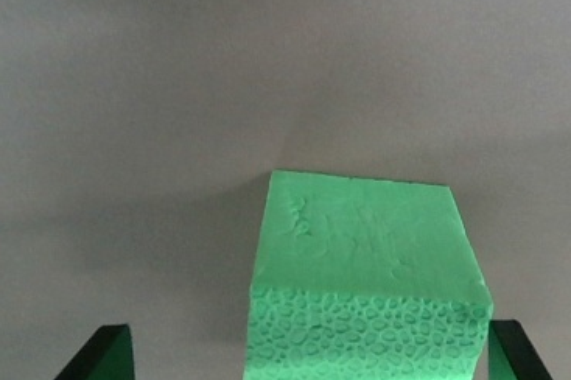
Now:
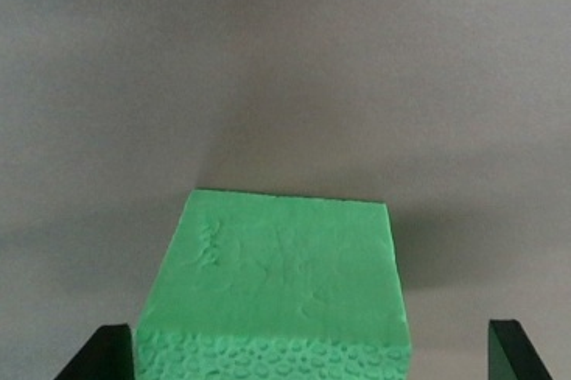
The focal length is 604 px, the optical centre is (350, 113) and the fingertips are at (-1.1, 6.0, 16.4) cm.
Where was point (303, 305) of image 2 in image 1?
[393, 270]
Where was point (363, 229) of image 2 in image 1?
[433, 208]
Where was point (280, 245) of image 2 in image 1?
[362, 219]
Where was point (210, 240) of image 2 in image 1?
[299, 214]
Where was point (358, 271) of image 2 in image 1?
[435, 243]
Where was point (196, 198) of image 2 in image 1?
[279, 177]
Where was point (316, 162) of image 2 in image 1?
[387, 147]
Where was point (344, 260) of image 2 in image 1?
[421, 233]
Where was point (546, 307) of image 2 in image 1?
out of view
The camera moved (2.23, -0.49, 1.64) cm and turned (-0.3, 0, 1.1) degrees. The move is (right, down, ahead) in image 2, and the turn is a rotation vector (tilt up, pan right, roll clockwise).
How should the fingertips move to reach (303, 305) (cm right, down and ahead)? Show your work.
Match in image 1: (393, 270)
Lens distortion: small
Corrected for the turn = (393, 270) rotated by (0.3, 0, -1.1) degrees = (396, 266)
Disparity in x = 396 - 303 = 93 px
Pixels from centre = 396 - 350 = 46 px
Depth = (focal length * move right - pixels from centre * move ahead) / disparity = (604 * 2.23 - 46 * 1.64) / 93 = (1346.92 - 75.44) / 93 = 1271.48 / 93 = 13.7 cm
Right of the camera = (x - centre x) * depth / focal length = (303 - 350) * 13.7 / 604 = -1.1 cm
Down from the camera = (y - centre y) * depth / focal length = (305 - 113) * 13.7 / 604 = 4.4 cm
Offset = (right, down, depth) - fingertips = (-1.1, 4.4, 13.7) - (-1.1, 6.0, 16.4) = (0.0, -1.6, -2.7) cm
Between the fingers? no
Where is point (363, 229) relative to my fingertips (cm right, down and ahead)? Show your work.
Match in image 1: (433, 208)
Lens distortion: small
Corrected for the turn = (433, 208) rotated by (0.3, 0, -1.1) degrees = (435, 203)
Disparity in x = 435 - 363 = 72 px
Pixels from centre = 435 - 350 = 85 px
Depth = (focal length * move right - pixels from centre * move ahead) / disparity = (604 * 2.23 - 85 * 1.64) / 72 = (1346.92 - 139.4) / 72 = 1207.52 / 72 = 16.8 cm
Right of the camera = (x - centre x) * depth / focal length = (363 - 350) * 16.8 / 604 = 0.4 cm
Down from the camera = (y - centre y) * depth / focal length = (229 - 113) * 16.8 / 604 = 3.2 cm
Offset = (right, down, depth) - fingertips = (0.4, 3.2, 16.8) - (-1.1, 6.0, 16.4) = (1.5, -2.8, 0.4) cm
Between the fingers? no
